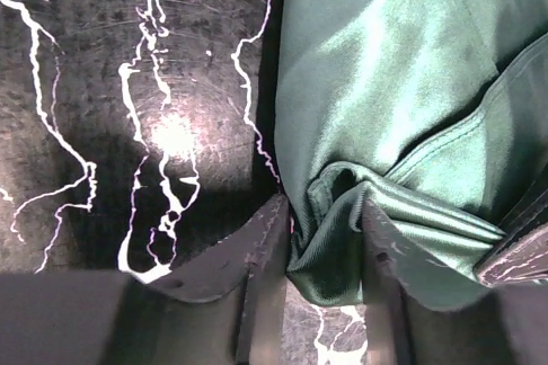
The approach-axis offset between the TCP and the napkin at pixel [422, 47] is 6 cm.
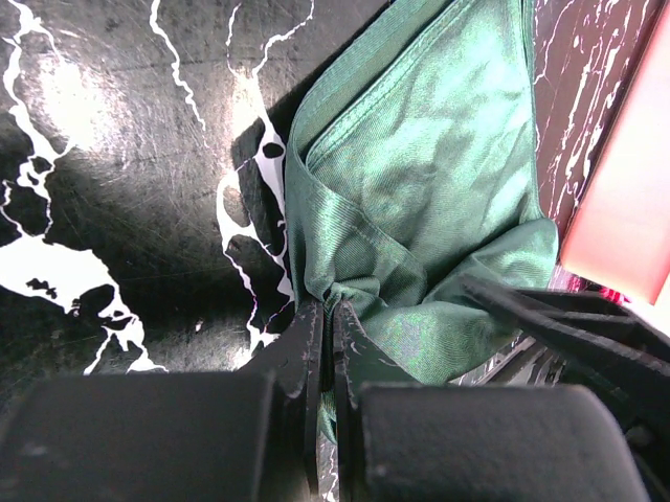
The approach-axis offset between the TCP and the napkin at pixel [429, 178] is 6 cm.
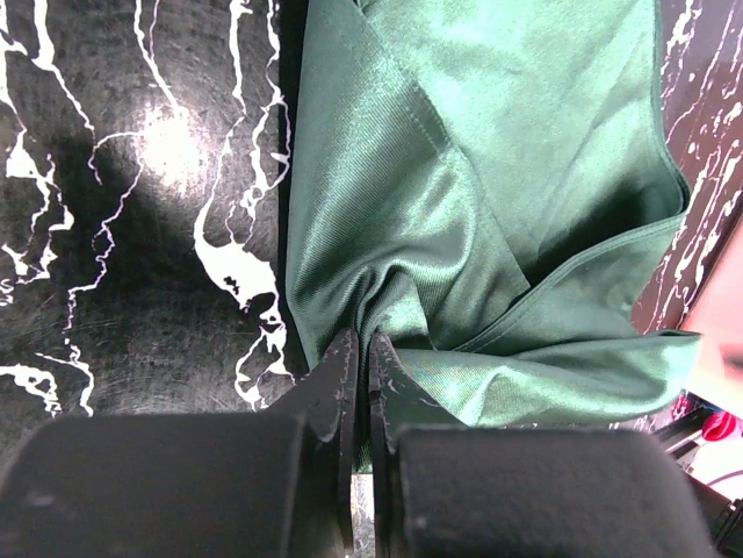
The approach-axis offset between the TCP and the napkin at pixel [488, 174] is 7 cm.
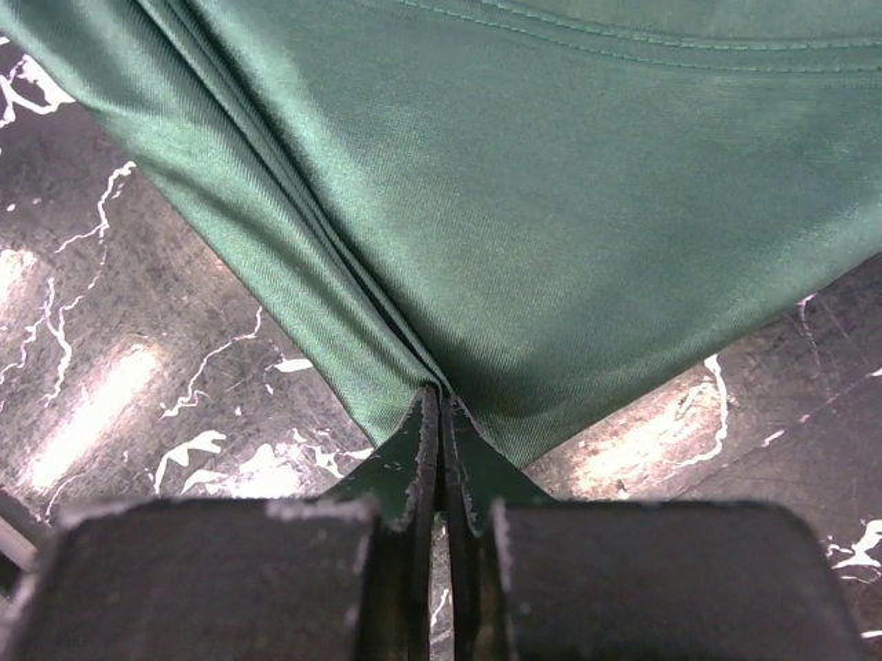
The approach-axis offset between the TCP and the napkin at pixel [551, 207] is 3 cm.
